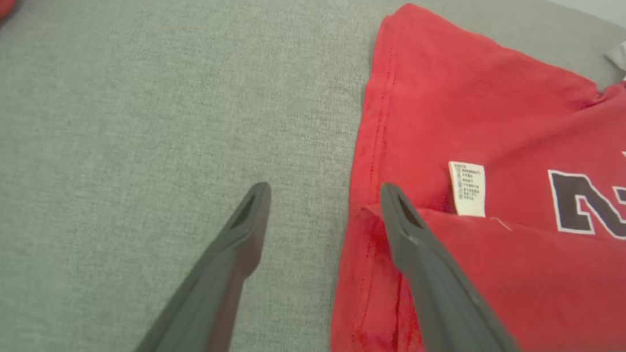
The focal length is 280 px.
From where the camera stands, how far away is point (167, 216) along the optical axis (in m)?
0.145

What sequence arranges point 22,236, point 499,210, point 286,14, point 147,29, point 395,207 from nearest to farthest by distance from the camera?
point 395,207
point 22,236
point 499,210
point 147,29
point 286,14

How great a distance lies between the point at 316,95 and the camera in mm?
182

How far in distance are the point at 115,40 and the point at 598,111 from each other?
36.1 centimetres

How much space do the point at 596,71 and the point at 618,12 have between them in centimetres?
25.2

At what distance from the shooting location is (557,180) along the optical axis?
0.610ft

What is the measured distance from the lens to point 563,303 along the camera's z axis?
14.0 cm

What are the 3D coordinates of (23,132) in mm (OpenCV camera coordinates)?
(-164, -25, 151)

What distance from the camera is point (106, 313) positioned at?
131 millimetres

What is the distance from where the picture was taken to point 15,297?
12.7 cm

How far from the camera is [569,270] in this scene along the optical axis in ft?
0.465

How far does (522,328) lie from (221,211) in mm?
161

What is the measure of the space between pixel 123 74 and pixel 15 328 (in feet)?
0.474

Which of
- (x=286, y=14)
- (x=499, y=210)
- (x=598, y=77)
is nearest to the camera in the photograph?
(x=499, y=210)

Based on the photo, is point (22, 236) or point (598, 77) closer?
point (22, 236)

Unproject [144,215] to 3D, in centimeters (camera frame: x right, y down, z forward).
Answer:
(-8.7, 2.0, 14.4)

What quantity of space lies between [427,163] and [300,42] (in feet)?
0.405

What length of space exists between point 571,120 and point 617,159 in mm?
47

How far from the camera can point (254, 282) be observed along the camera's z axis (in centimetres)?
14.1

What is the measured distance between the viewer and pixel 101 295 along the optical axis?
132 millimetres

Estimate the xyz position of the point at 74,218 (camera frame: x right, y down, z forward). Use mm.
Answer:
(-120, 21, 139)

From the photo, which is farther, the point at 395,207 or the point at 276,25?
the point at 276,25

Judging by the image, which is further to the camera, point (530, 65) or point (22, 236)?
point (530, 65)
